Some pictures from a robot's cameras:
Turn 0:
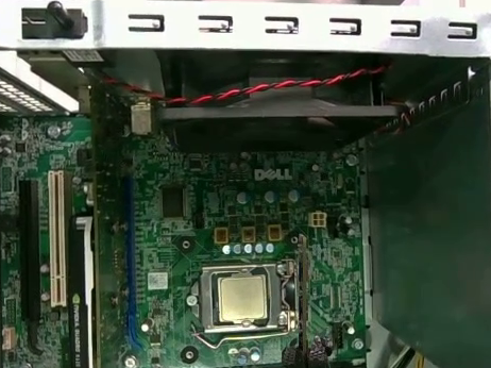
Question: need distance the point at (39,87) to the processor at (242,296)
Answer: It's about 175mm.

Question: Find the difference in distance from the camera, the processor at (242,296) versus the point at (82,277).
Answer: Roughly 67mm farther from the camera.

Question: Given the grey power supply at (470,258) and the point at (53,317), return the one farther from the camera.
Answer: The more distant is the point at (53,317).

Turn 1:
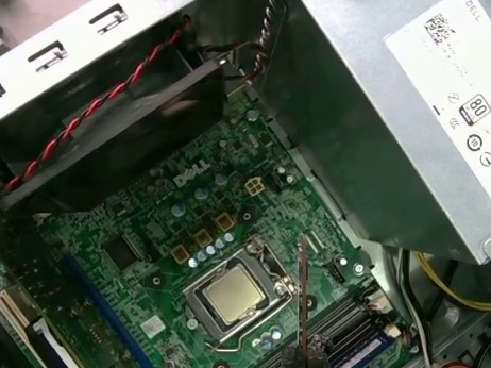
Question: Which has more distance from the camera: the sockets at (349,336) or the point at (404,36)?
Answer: The sockets at (349,336) lies farther out.

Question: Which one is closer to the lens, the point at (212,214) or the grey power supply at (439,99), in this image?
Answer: Closer: the grey power supply at (439,99)

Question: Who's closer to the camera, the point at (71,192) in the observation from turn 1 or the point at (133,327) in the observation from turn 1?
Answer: It looks like the point at (71,192) in the observation from turn 1 is nearer.

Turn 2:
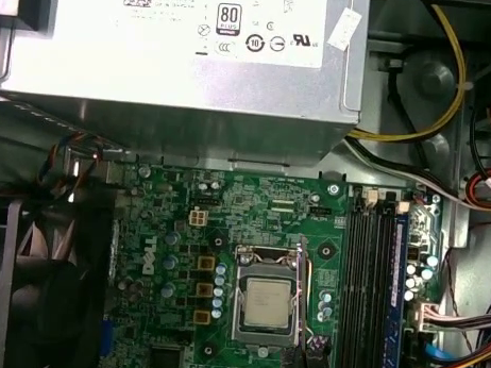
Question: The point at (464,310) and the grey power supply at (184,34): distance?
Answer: I'd say 271mm.

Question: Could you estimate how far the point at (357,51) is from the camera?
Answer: 154mm, roughly.

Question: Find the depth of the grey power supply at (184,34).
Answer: Approximately 158mm.

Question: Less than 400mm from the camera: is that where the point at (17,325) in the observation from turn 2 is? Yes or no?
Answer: Yes

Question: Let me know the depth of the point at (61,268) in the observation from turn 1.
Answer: The camera is 265mm from the point at (61,268) in the observation from turn 1.

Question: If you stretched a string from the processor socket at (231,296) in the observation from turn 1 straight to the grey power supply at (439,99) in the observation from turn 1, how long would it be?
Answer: Around 186mm.

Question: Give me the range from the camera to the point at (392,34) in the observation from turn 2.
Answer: About 296mm from the camera.

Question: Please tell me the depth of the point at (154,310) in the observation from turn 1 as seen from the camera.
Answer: It's 287mm away.

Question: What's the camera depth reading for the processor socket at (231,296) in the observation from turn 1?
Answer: 284mm from the camera.

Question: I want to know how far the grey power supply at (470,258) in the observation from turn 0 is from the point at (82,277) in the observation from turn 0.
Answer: Looks like 186mm.

